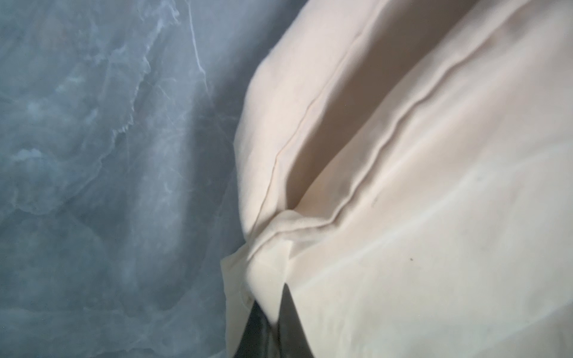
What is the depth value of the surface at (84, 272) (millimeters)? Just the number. 148
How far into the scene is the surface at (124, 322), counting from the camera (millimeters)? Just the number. 148
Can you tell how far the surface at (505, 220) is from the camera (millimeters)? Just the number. 96
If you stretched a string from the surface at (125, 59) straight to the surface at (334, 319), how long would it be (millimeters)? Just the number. 209
